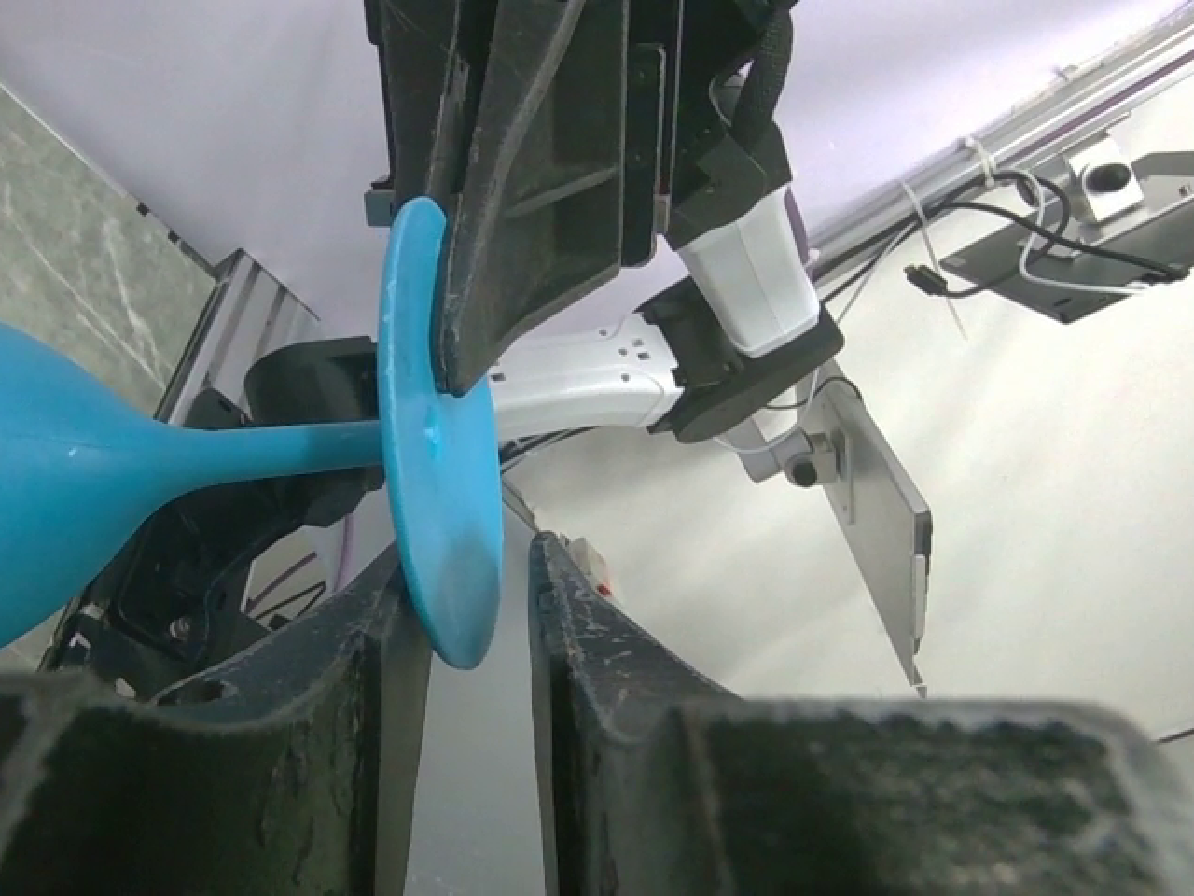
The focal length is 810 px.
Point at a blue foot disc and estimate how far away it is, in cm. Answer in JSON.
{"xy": [437, 428], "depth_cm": 13.2}
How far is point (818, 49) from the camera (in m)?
0.59
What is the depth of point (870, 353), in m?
0.99
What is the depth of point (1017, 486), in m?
1.20
